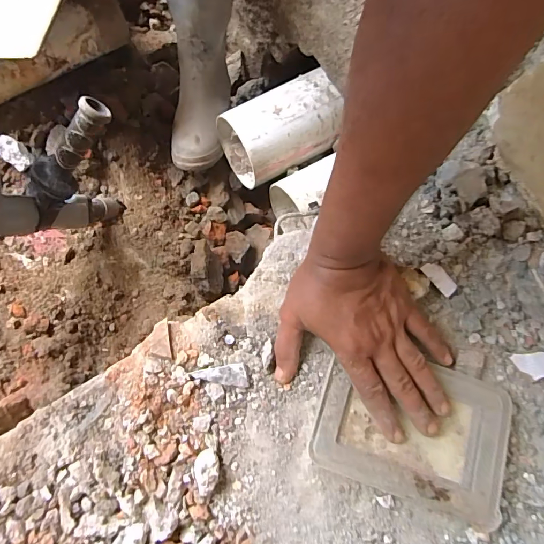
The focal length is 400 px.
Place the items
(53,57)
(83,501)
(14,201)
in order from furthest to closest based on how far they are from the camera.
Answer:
(53,57), (14,201), (83,501)

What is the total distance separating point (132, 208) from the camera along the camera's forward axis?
740mm

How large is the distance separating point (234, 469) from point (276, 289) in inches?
6.66

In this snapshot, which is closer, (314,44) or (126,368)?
(126,368)

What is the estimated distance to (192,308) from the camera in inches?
28.16

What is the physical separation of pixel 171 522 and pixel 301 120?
1.894ft

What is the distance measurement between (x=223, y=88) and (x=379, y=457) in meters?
0.680

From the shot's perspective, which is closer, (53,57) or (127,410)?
(127,410)

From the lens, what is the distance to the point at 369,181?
0.264m

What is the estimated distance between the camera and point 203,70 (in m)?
0.712

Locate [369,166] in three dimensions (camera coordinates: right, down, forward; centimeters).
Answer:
(5.9, -6.6, 25.4)

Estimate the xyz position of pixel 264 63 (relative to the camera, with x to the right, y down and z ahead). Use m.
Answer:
(-0.018, -0.450, 0.853)

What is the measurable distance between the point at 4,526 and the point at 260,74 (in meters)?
0.898

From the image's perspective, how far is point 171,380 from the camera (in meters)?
0.387

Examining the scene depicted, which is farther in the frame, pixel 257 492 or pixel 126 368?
pixel 126 368

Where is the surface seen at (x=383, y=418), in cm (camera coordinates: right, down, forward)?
(8.9, 11.9, 35.0)

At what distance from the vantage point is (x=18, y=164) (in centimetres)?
68.0

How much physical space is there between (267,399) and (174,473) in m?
0.113

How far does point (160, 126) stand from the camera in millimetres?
783

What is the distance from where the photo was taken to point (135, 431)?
0.370m

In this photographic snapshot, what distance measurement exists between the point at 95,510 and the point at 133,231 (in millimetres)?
470

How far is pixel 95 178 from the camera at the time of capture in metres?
0.746

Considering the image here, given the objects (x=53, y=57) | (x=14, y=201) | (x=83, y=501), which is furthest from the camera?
(x=53, y=57)
